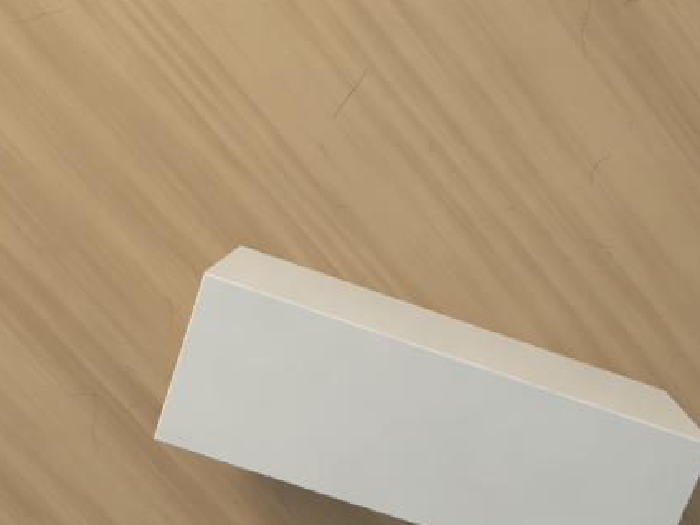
- pixel (403, 33) distance to camera: 24.1 cm.
- camera range to the block near (431, 421): 21.5 cm.
- camera depth of pixel (114, 383): 26.8 cm.
